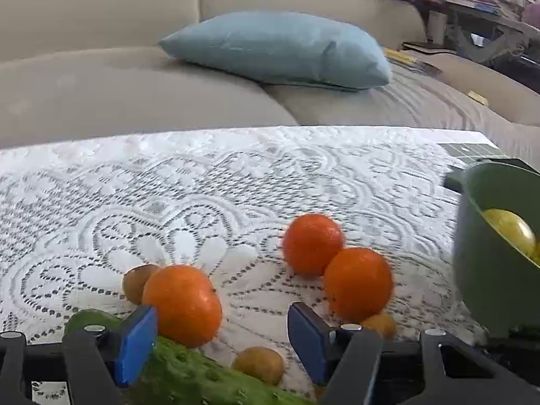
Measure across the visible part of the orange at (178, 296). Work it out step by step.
Actual size ≈ 4.7 cm
Endpoints: (160, 268), (208, 342)
Size in the image = sqrt((208 - 160)^2 + (342 - 268)^2) = 88 px
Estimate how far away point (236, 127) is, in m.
0.53
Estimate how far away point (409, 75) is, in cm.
87.8
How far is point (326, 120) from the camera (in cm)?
61.1
